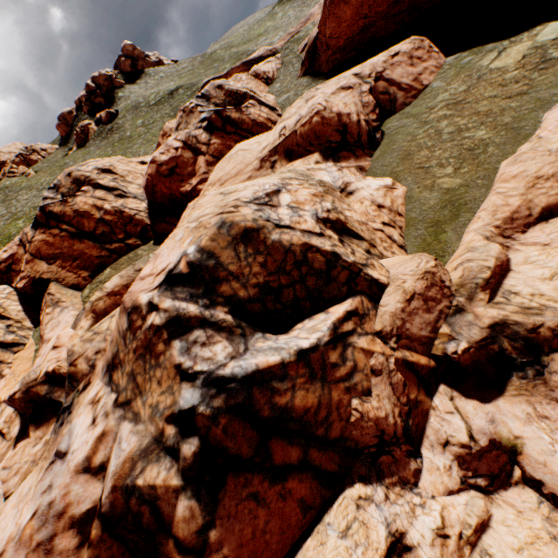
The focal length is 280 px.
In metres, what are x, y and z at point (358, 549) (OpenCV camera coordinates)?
(1.71, 5.79, 5.97)

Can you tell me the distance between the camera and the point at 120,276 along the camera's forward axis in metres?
18.5

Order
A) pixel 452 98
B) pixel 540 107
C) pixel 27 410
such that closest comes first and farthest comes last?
pixel 540 107 < pixel 27 410 < pixel 452 98

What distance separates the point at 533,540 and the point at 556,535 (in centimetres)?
46

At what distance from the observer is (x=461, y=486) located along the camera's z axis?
6.89 metres

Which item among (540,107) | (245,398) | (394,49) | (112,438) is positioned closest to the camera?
(245,398)

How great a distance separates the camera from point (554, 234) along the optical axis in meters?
8.60

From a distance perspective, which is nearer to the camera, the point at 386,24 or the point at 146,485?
the point at 146,485

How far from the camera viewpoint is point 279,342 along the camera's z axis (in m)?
7.58

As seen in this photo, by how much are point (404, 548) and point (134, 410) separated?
7.23m

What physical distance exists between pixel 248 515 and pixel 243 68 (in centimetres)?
4932

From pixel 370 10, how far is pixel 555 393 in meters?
32.9

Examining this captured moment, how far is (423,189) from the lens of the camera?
14047 mm

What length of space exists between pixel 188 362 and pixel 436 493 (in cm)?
692

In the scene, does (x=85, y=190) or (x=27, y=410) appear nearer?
(x=27, y=410)

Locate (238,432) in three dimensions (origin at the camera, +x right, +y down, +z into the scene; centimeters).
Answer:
(-92, 351, 636)

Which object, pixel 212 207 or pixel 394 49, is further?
pixel 394 49

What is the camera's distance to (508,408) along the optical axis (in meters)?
7.23

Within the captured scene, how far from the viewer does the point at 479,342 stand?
7.57 metres

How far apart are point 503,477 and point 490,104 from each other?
60.0 feet

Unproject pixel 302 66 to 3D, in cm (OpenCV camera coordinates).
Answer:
(267, -2452, 3222)

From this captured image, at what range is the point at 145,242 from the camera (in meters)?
24.5

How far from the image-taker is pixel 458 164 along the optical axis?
14.1 metres
